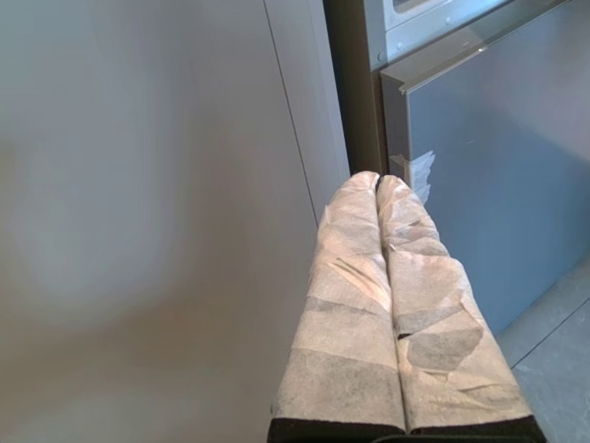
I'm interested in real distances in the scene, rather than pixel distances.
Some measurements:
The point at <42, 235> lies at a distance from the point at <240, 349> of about 357 millimeters.
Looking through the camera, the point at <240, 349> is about 771 millimeters away.
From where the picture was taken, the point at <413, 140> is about 606 millimeters away.
